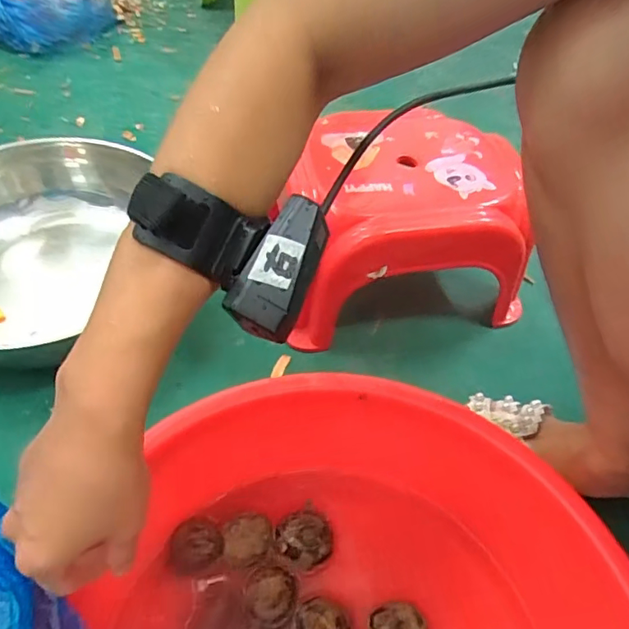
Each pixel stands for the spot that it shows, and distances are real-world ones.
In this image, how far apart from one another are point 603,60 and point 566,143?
0.116 feet

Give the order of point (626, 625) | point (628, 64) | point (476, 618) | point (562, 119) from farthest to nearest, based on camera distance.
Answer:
1. point (476, 618)
2. point (626, 625)
3. point (562, 119)
4. point (628, 64)

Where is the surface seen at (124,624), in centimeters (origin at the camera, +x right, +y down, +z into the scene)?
(-14.7, 23.9, 40.2)

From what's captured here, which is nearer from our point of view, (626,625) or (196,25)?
(626,625)

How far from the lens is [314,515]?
0.436 meters

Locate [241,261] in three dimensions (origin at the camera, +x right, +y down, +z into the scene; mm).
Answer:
(-36, -26, 253)

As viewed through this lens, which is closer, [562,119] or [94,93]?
[562,119]

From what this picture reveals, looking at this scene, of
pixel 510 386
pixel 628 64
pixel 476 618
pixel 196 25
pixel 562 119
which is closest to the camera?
pixel 628 64

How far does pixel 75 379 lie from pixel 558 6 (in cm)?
24.6

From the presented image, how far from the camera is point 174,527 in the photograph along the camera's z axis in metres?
0.429

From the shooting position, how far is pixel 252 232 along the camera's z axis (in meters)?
0.254

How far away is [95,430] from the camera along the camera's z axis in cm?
23.0

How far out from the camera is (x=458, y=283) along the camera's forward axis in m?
0.615

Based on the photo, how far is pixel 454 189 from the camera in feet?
1.677

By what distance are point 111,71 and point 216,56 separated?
0.768 metres

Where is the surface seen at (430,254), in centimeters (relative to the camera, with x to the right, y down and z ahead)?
(11.1, -5.7, 49.7)

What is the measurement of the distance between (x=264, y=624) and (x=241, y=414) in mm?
158

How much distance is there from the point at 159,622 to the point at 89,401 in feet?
0.903

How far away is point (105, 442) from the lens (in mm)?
232

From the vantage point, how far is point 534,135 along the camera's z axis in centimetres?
23.9

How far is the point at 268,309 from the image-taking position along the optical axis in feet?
0.806

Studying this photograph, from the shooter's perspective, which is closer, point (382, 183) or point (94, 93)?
point (382, 183)

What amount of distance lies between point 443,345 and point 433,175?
0.184 m
